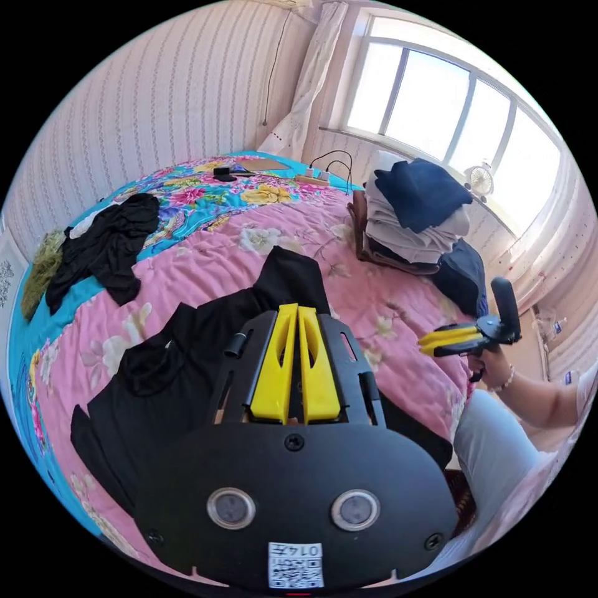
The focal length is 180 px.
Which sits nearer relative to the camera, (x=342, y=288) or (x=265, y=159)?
(x=342, y=288)

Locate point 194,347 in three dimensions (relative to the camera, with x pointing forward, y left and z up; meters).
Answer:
(0.257, 0.178, -0.071)

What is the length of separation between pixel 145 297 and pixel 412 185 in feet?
1.963

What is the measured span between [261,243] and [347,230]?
28.6cm

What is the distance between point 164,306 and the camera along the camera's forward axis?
10.90 inches

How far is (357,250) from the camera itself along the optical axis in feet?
1.577

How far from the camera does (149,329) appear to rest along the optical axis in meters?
0.249

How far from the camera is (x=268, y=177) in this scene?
76.5cm

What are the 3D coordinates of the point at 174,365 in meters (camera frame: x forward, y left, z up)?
(0.230, 0.204, -0.099)

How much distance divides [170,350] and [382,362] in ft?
1.212

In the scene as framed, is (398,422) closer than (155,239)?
Yes

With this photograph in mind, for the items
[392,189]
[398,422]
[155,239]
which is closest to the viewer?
[398,422]

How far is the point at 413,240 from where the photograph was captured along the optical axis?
1.229ft

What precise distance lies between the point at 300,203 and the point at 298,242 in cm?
28.3

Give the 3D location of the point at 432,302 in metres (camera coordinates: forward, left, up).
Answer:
(0.419, -0.378, 0.007)

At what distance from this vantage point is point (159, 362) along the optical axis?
219mm

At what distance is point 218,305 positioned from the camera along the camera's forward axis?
28.8 centimetres

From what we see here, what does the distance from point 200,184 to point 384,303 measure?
901mm

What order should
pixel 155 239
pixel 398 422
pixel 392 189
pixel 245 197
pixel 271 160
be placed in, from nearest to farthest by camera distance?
1. pixel 398 422
2. pixel 392 189
3. pixel 155 239
4. pixel 245 197
5. pixel 271 160

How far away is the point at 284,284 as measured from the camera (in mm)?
350

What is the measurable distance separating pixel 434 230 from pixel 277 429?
0.481m

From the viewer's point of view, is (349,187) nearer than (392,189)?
No

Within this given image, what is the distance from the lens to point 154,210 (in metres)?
0.448
